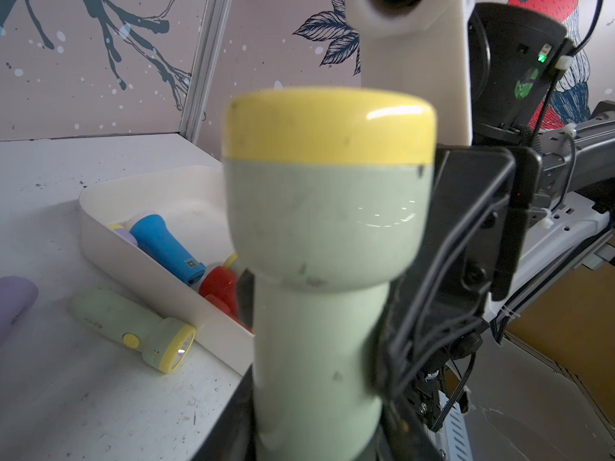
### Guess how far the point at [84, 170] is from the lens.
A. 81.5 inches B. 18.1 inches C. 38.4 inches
B. 18.1 inches

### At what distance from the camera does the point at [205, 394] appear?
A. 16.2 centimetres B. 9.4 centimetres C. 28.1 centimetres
C. 28.1 centimetres

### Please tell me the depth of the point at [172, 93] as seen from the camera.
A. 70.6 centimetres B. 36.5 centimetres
A. 70.6 centimetres

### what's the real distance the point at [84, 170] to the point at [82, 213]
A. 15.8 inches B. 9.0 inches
B. 9.0 inches

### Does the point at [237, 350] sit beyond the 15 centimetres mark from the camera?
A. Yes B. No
A. Yes

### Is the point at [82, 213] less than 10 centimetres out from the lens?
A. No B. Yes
A. No

